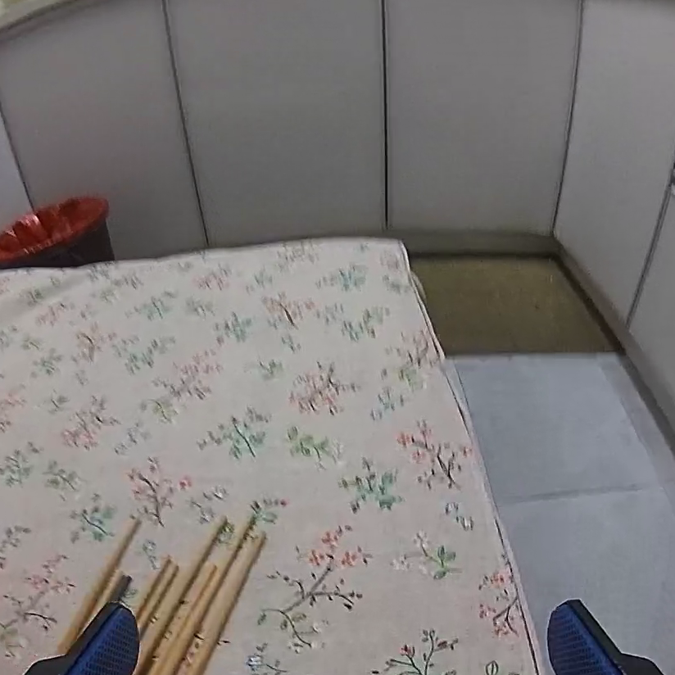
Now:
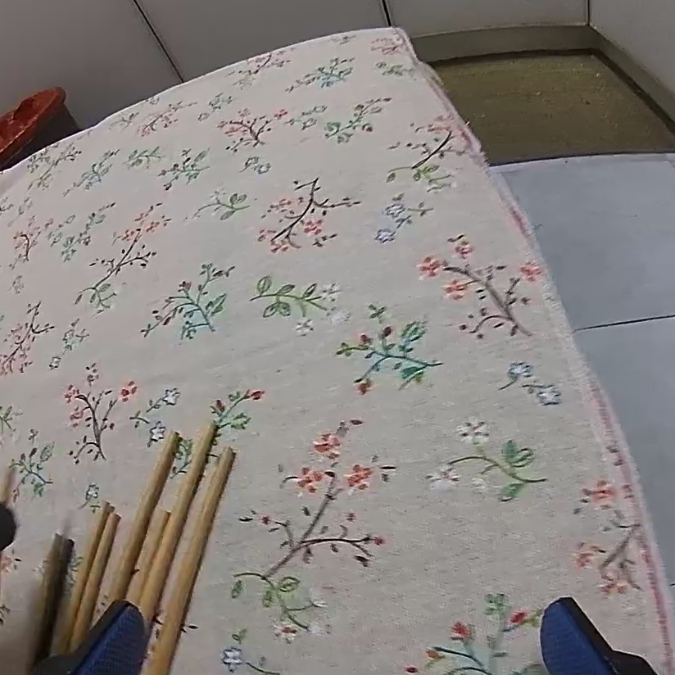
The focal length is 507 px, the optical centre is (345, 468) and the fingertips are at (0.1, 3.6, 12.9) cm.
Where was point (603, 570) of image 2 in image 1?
[494, 621]
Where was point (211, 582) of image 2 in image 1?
[243, 614]
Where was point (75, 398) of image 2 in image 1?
[138, 479]
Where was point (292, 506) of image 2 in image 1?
[304, 572]
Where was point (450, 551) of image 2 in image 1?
[403, 605]
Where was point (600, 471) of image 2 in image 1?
[496, 567]
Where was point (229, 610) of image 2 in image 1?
[255, 632]
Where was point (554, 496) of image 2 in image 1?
[466, 578]
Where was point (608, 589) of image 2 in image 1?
[497, 631]
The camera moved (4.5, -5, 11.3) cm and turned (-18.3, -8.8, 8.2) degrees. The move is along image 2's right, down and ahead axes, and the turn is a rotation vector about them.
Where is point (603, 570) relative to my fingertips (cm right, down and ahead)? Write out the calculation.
Match in image 1: (494, 621)
Lens distortion: noticeable, but triangulation still works here
Without the rotation = (494, 621) rotated by (18.3, 8.8, -8.2) degrees = (586, 430)
Shift in y = 430 - 570 = -140 px
Pixels from centre = 430 - 468 = -38 px
Depth = (focal length * move down - pixels from centre * move ahead) / shift = (507 * (-5) - (-38) * 11.3) / (-140) = (-2535 - (-429.4)) / (-140) = -2105.6 / (-140) = 15.0 cm
Right of the camera ≈ 8.5 cm
Down from the camera ≈ 3.4 cm
From the fingertips = (right, down, depth) - fingertips = (8.5, 3.4, 15.0) - (0.1, 3.6, 12.9) = (8.4, -0.2, 2.1) cm
Between the fingers? no
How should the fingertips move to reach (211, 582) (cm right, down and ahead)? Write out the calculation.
Match in image 1: (243, 614)
Lens distortion: small
Without the rotation = (243, 614) rotated by (18.3, 8.8, -8.2) degrees = (334, 454)
Shift in y = 454 - 582 = -128 px
Pixels from centre = 454 - 468 = -14 px
Depth = (focal length * move down - pixels from centre * move ahead) / shift = (507 * (-5) - (-14) * 11.3) / (-128) = (-2535 - (-158.2)) / (-128) = -2376.8 / (-128) = 18.6 cm
Right of the camera ≈ -5.2 cm
Down from the camera ≈ 4.4 cm
From the fingertips = (right, down, depth) - fingertips = (-5.2, 4.4, 18.6) - (0.1, 3.6, 12.9) = (-5.3, 0.8, 5.7) cm
Between the fingers? no
